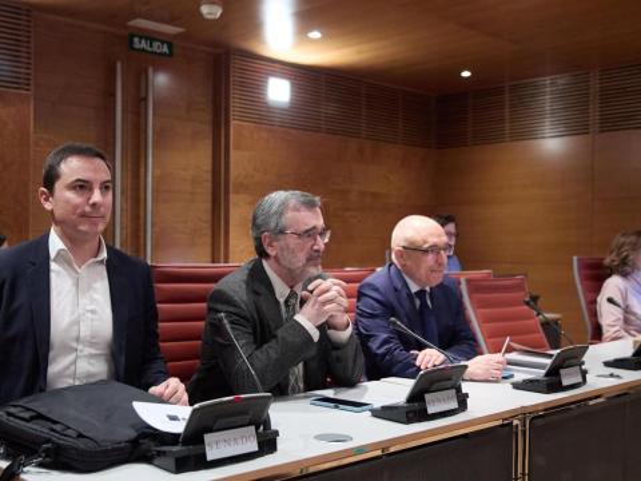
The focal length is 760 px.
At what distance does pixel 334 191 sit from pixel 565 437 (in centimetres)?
586

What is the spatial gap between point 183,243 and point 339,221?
1.91 meters

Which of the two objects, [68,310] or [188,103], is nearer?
[68,310]

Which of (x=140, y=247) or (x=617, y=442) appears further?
(x=140, y=247)

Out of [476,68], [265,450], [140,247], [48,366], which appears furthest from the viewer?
[476,68]

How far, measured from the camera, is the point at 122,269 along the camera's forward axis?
7.19 ft

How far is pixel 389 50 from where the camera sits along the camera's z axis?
715 centimetres

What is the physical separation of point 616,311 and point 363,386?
2812 mm

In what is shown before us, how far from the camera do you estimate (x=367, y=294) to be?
9.65ft

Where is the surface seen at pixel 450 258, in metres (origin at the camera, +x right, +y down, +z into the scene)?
(1.07, 0.15, 6.34)

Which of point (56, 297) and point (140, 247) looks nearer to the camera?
point (56, 297)

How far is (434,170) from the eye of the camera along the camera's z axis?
9.32 meters

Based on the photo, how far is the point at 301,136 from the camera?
7775 millimetres

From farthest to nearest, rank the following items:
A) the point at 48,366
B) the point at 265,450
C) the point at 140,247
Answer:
the point at 140,247 > the point at 48,366 > the point at 265,450

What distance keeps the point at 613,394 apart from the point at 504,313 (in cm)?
112

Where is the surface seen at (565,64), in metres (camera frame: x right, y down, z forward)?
(2.44, -1.75, 7.77)

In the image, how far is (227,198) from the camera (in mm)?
7099

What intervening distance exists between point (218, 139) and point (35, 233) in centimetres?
195

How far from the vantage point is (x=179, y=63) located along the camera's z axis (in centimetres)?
686

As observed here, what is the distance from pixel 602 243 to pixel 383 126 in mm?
2639

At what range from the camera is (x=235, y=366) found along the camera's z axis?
84.7 inches

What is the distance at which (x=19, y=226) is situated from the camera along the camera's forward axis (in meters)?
5.76

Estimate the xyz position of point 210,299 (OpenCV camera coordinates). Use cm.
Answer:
(-34, 18, 235)
